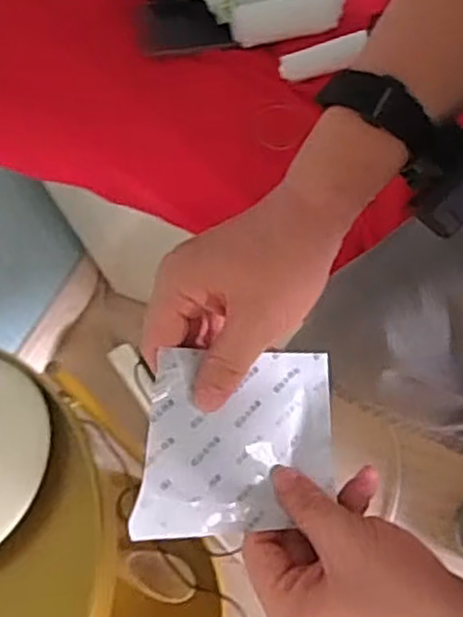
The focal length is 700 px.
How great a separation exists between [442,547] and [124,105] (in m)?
0.670

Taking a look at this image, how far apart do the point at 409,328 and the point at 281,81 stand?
0.320 m

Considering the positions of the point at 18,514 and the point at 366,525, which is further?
the point at 18,514

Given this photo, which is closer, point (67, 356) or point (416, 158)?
point (416, 158)

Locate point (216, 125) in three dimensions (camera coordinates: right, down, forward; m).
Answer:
(-0.015, -0.187, 0.704)

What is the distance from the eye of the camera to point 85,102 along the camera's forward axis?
705mm

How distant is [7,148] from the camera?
710 mm

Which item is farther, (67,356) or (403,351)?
(67,356)

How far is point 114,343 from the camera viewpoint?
1133 mm

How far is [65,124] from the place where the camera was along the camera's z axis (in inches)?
27.60

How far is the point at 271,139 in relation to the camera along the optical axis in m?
0.701

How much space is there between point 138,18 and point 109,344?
1.775ft

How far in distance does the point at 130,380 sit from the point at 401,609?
0.737 metres

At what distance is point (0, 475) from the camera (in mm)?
529

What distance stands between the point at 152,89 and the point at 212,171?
0.105 metres

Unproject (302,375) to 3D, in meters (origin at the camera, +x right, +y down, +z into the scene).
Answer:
(0.044, 0.040, 0.427)

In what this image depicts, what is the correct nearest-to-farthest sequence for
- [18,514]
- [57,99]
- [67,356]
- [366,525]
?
[366,525] → [18,514] → [57,99] → [67,356]

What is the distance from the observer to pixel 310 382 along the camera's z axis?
42.7cm

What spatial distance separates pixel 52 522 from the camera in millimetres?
526

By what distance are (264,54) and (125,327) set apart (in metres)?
0.532

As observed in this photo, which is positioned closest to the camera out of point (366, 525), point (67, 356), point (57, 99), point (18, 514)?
point (366, 525)

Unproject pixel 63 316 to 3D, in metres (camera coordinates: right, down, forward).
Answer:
(-0.265, 0.009, 1.158)

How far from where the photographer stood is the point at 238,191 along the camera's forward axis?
2.331ft
